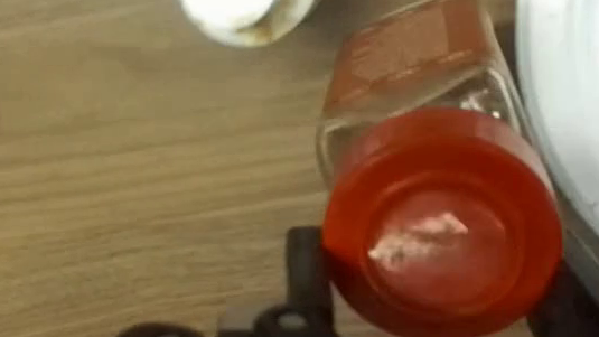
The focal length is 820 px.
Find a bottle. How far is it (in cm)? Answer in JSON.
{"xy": [441, 212], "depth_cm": 14.1}
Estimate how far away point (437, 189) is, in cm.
14.0
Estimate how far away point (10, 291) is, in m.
0.367
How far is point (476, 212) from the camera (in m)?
0.140
